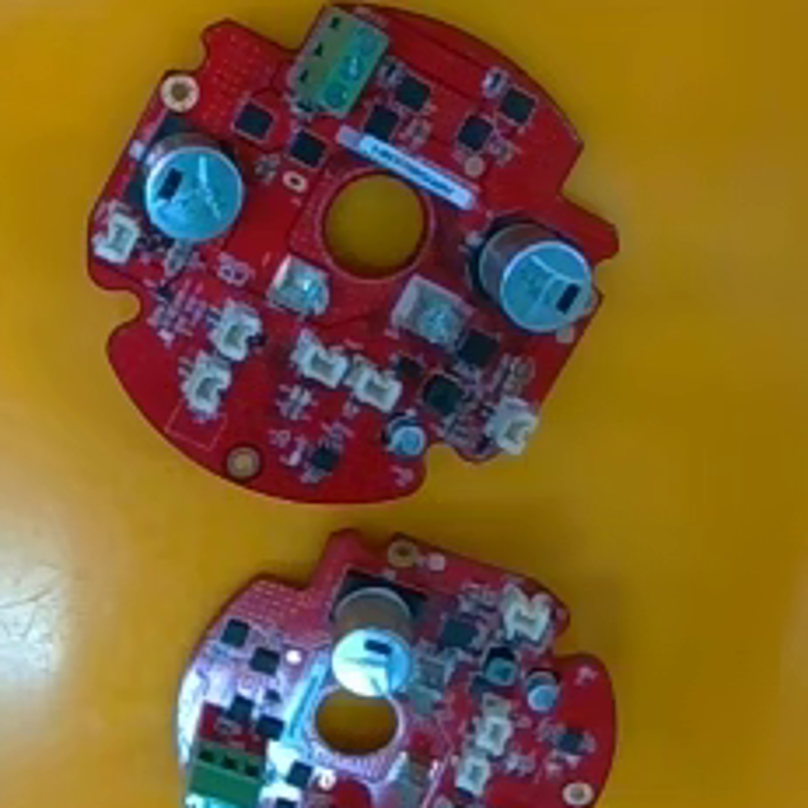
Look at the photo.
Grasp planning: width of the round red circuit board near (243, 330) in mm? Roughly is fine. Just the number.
90

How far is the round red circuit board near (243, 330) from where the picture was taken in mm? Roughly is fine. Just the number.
245

